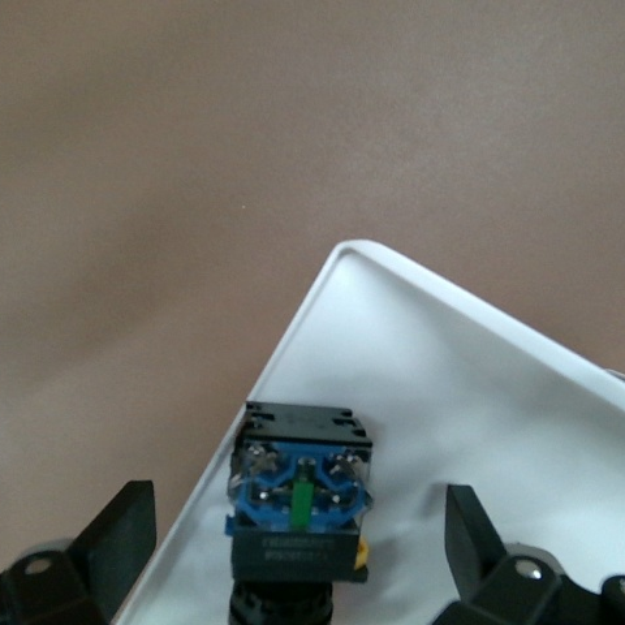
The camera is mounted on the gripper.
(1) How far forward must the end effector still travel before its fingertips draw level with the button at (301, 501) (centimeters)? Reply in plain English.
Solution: Along the gripper's pointing direction, the button at (301, 501) lies ahead of the fingertips by 0.6 cm.
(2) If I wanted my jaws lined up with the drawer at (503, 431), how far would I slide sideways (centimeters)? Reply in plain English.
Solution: Centering the tool tip on the drawer at (503, 431) calls for a sideways translation of 7.6 cm to the right.
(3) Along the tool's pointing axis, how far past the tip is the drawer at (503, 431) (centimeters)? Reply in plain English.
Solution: The approach depth from the fingertips to the drawer at (503, 431) is about 3.5 cm.
